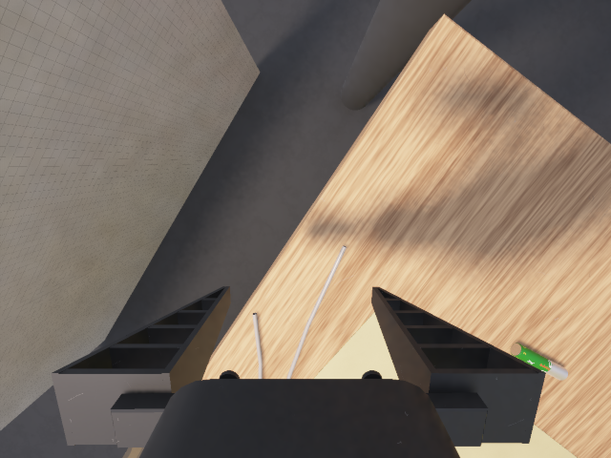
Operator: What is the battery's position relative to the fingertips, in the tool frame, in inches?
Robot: right by 7.1 in, down by 3.5 in and forward by 2.6 in
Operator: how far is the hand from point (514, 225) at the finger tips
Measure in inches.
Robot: 6.9 in
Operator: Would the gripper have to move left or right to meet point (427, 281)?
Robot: right
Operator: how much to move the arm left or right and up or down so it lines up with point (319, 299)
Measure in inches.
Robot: right by 0.5 in and down by 1.7 in
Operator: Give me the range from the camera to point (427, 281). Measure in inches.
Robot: 9.3 in
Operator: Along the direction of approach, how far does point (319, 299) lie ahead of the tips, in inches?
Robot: 3.1 in
